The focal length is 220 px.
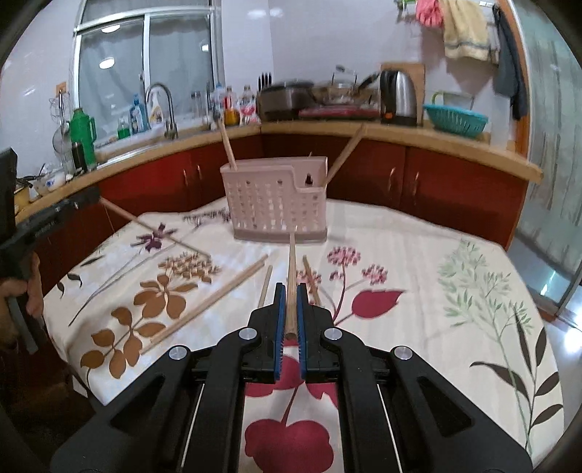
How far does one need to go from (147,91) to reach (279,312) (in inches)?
50.48

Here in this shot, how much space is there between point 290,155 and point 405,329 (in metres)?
0.864

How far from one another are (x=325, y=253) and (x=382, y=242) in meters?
0.116

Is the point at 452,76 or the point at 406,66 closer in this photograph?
the point at 452,76

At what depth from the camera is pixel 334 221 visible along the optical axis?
49.4 cm

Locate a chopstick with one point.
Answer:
(291, 277)

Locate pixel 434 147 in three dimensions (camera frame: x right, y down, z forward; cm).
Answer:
(38.2, -23.2, 47.7)

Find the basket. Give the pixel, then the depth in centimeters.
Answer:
[275,198], 37.9 centimeters

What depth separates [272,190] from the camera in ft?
1.221

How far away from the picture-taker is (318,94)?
35.42 inches

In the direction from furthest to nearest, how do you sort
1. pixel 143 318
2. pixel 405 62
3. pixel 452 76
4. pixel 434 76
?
pixel 405 62 → pixel 434 76 → pixel 452 76 → pixel 143 318

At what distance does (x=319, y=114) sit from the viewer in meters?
0.861

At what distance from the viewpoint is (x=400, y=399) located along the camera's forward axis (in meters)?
0.046

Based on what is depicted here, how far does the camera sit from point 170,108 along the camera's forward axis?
1.022m

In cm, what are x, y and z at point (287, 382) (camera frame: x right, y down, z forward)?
(-0.5, 15.4, 19.7)

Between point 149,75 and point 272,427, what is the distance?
5.785ft

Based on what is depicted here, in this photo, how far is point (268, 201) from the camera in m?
0.386

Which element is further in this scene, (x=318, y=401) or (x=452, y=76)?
(x=452, y=76)

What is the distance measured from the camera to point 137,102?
3.140ft
